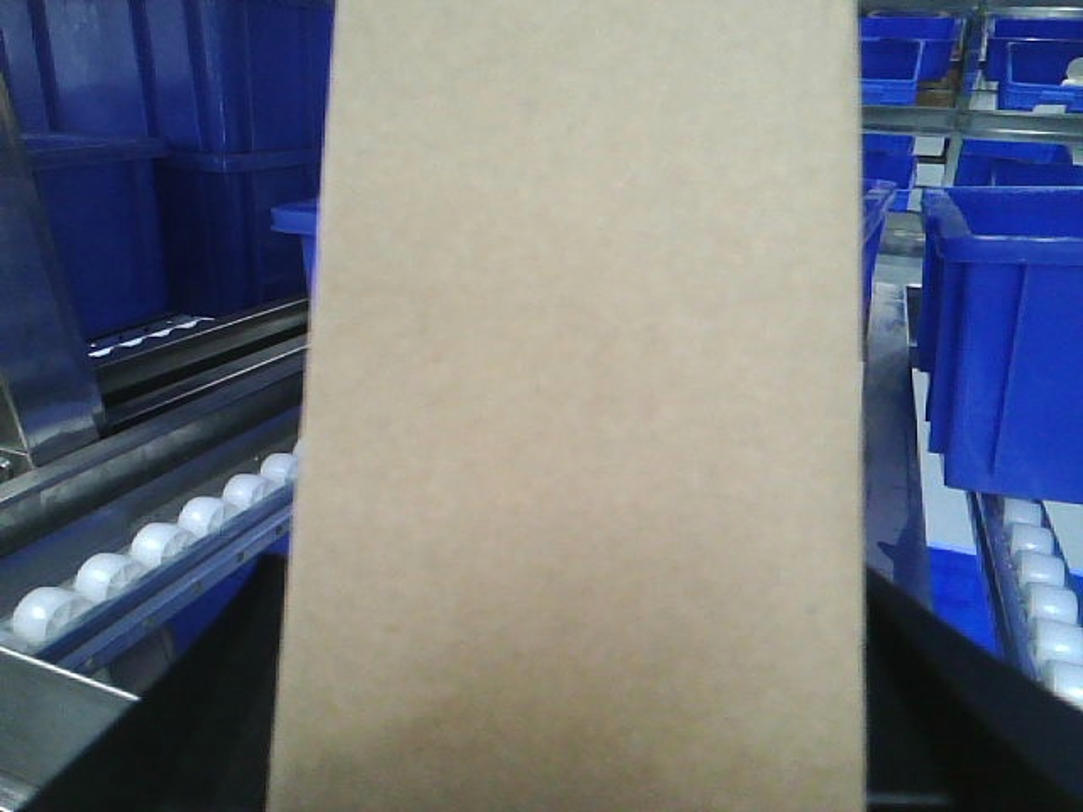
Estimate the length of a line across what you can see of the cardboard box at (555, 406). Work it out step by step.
Real size: about 5.4 cm
Edge pixels: (305, 406), (860, 406)
Apparent size = 860 - 305 = 555 px
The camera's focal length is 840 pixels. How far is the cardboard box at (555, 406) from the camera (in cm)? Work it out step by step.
Depth = focal length * real size / apparent size = 840 * 5.4 / 555 = 8.2 cm
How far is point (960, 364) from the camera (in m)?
0.514
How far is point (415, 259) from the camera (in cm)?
8.3
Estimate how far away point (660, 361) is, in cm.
8.1
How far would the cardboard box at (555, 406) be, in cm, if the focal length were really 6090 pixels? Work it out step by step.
Depth = focal length * real size / apparent size = 6090 * 5.4 / 555 = 59.3 cm
